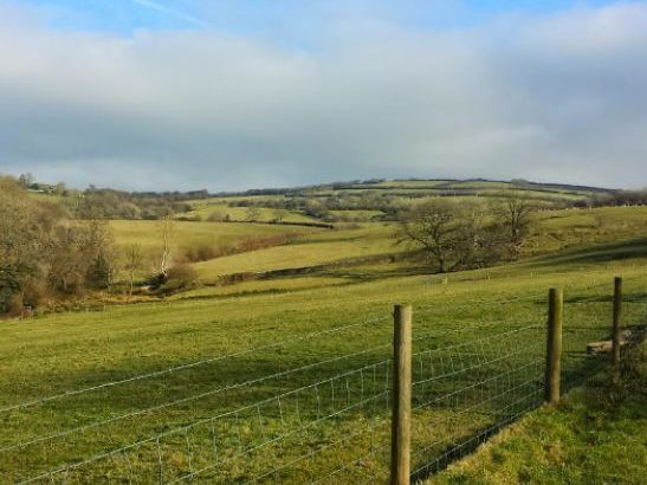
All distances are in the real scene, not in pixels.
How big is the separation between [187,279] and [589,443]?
71834mm

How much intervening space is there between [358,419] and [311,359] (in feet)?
22.1

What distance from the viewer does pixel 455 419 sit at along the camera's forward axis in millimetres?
10306

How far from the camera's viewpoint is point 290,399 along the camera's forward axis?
13.0 meters

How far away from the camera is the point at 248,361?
1814cm

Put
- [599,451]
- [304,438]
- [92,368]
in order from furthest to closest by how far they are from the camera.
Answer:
[92,368] → [304,438] → [599,451]

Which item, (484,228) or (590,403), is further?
(484,228)

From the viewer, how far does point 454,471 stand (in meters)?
7.39

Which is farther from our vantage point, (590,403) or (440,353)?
(440,353)

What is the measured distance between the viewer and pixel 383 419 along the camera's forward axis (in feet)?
35.8

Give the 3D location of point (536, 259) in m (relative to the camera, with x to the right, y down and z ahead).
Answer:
(20.97, 1.70, 63.33)

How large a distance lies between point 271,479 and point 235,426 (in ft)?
9.63

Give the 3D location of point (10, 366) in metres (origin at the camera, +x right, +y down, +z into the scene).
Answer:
(-11.62, 4.59, 22.42)

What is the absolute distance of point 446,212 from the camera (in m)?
79.6

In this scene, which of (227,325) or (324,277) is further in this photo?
(324,277)

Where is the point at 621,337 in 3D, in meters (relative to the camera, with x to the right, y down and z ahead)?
(7.19, 2.31, 15.65)

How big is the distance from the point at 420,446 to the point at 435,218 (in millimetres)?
71380

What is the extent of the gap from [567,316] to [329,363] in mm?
9433

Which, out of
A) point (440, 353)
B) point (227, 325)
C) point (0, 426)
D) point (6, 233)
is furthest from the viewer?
point (6, 233)

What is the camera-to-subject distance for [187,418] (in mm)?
12348

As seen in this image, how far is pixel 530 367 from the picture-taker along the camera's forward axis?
13.8m

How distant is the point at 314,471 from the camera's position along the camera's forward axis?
861 cm

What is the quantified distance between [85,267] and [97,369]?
197 ft
